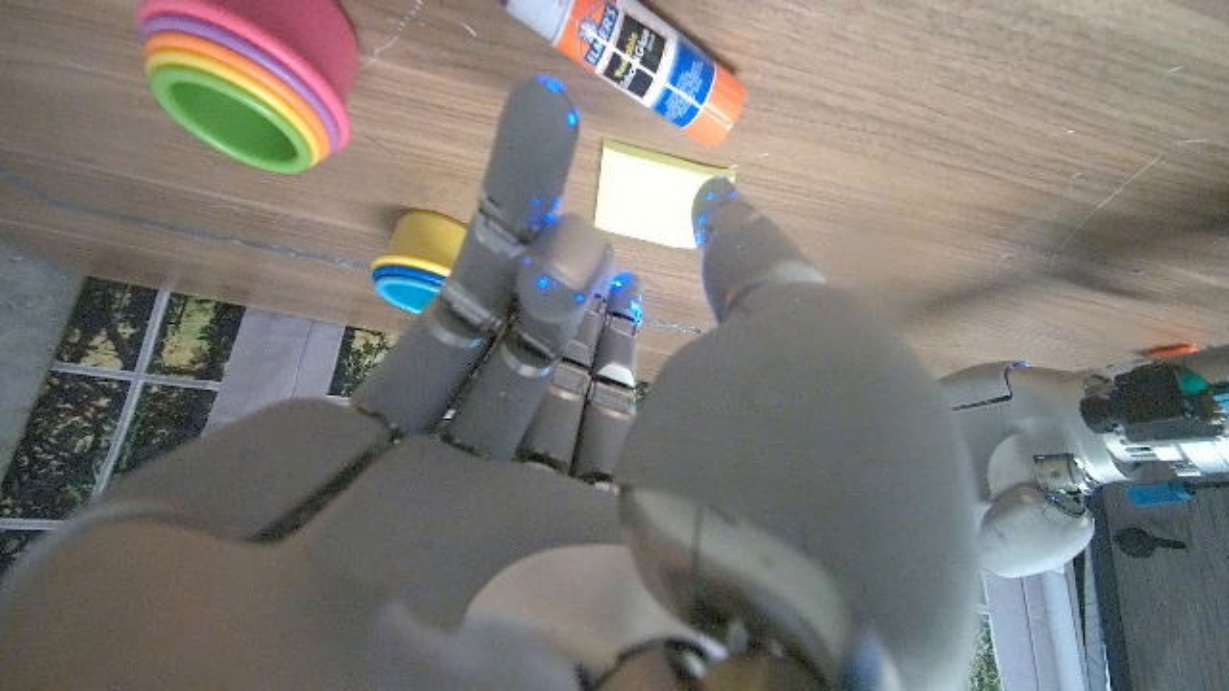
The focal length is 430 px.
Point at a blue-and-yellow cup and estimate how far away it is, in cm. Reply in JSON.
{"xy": [425, 260], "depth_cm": 31.4}
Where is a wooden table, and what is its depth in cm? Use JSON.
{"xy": [999, 116], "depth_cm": 18.6}
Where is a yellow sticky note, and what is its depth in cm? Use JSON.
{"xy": [651, 192], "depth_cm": 26.4}
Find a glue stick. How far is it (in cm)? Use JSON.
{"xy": [625, 64], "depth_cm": 16.4}
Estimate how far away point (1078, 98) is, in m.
0.174
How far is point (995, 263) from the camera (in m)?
0.282
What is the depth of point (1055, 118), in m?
0.183
